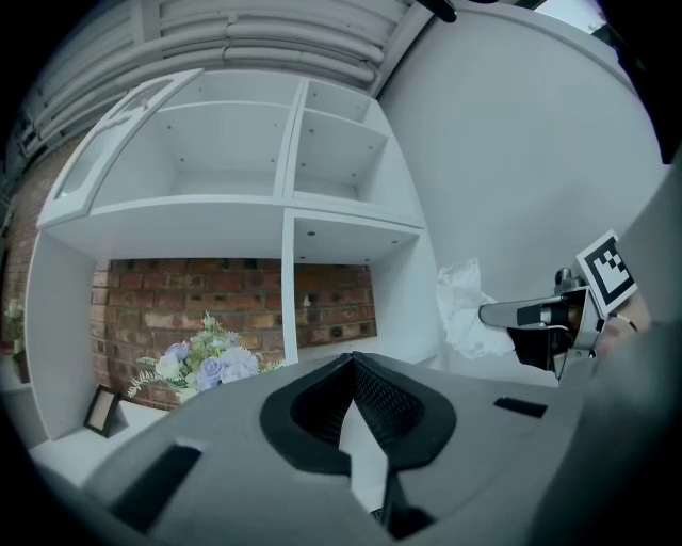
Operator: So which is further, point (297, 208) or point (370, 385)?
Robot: point (297, 208)
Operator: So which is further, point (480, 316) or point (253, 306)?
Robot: point (253, 306)
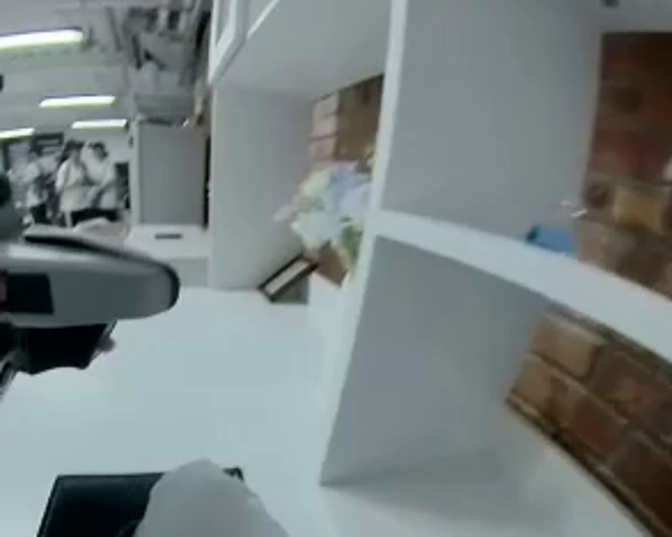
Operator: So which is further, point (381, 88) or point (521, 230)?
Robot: point (381, 88)
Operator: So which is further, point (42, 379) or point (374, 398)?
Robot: point (42, 379)
